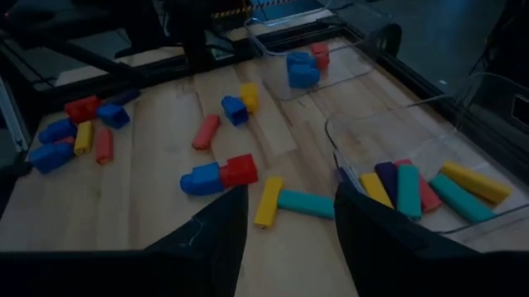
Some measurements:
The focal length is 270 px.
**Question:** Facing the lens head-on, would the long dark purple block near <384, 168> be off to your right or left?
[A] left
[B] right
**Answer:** A

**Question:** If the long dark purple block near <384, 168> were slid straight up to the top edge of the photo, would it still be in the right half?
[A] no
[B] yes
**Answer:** B

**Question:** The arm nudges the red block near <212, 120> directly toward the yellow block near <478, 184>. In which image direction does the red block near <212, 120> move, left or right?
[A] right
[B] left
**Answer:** A

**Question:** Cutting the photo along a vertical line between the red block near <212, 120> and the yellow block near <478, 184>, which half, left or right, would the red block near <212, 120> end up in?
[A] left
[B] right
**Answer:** A

